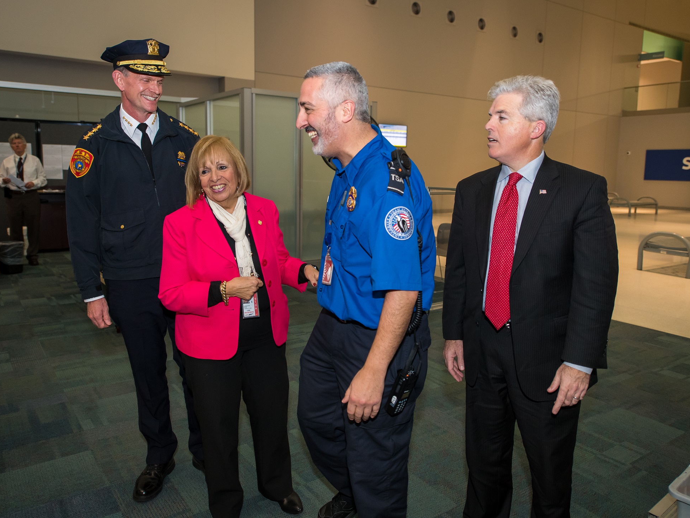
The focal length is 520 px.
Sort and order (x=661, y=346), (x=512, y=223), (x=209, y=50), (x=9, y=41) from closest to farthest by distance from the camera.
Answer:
(x=512, y=223) < (x=661, y=346) < (x=9, y=41) < (x=209, y=50)

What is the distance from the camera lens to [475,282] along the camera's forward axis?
1.70m

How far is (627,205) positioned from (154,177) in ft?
55.3

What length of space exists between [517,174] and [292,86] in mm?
9658

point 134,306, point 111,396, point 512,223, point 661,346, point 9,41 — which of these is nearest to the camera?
point 512,223

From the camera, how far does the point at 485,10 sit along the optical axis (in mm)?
13430

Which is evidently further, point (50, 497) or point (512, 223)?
point (50, 497)

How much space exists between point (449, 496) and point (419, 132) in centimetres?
1164

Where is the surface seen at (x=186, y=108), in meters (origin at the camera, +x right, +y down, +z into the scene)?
(-2.22, -2.11, 7.36)

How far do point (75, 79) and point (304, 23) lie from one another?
203 inches

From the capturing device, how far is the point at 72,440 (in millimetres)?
2694

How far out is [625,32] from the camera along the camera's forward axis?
56.7ft

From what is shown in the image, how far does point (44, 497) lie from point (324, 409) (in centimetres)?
136

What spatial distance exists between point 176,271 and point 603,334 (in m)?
1.36

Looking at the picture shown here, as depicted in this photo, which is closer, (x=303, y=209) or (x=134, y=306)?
(x=134, y=306)

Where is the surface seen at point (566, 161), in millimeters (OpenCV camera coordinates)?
(7048, -3104, 16641)

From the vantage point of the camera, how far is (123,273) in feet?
6.70

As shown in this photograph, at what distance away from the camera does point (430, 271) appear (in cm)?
165

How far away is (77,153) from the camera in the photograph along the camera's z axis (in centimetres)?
200

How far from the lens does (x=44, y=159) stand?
27.1 feet

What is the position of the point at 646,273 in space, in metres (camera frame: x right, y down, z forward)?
(4.16, 0.20, 7.22)

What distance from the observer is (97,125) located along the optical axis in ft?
6.94

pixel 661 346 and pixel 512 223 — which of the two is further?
pixel 661 346
